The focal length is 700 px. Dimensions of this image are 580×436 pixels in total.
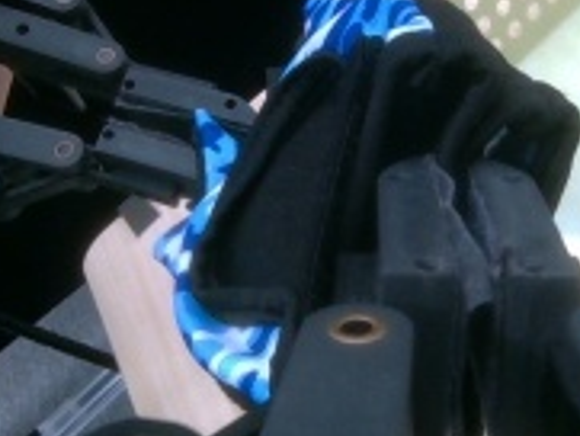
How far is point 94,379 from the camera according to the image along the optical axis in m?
1.522

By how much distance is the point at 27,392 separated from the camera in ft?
5.329

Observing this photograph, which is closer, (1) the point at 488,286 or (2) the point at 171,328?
(1) the point at 488,286

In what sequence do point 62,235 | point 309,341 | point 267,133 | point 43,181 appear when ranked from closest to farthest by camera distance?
point 309,341 → point 267,133 → point 43,181 → point 62,235

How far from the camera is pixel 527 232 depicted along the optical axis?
0.081 metres

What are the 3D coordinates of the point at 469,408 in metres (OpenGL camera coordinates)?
(0.021, -0.022, -0.082)

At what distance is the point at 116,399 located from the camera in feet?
4.744

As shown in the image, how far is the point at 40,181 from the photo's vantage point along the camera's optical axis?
19.3 centimetres

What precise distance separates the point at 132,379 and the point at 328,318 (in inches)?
13.63

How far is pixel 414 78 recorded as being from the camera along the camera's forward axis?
0.102m

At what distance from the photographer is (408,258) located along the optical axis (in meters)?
0.078

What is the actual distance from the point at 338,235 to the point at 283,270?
0.038 ft

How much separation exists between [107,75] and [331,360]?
150mm

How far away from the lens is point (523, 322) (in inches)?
2.89

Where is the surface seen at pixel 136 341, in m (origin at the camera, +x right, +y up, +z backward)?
(-0.085, -0.069, -0.418)

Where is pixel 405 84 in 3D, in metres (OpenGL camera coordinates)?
(0.017, 0.020, -0.102)

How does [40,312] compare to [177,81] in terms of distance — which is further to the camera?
[40,312]

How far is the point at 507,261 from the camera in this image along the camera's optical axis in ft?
0.247

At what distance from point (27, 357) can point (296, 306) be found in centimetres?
174.5

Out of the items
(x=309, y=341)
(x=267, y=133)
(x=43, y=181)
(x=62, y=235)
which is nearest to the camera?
(x=309, y=341)

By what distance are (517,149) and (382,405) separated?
0.202 feet

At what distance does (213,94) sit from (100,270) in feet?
1.034

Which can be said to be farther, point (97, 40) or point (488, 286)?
point (97, 40)
